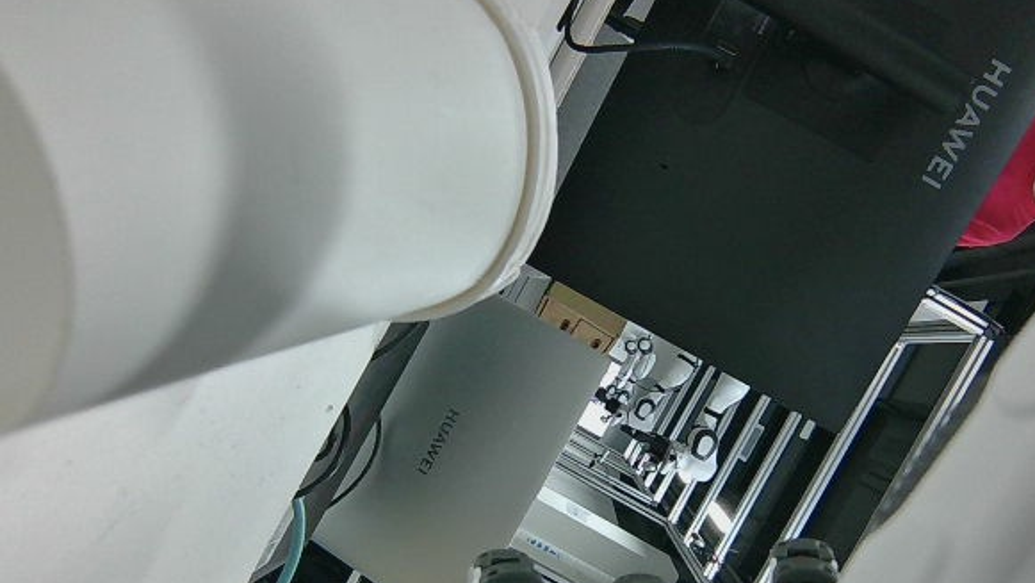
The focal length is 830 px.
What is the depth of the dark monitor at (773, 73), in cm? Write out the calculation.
Actual size ≈ 30.7 cm
Endpoints: (653, 7), (985, 191)
Size in pixels = √((985 - 653)² + (191 - 7)²) = 380 px
Depth = focal length × actual size / size in pixels = 830 × 30.7 / 380 = 67.1 cm
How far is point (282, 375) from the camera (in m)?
0.34
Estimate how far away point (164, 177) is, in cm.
12.5
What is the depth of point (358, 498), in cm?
82.8
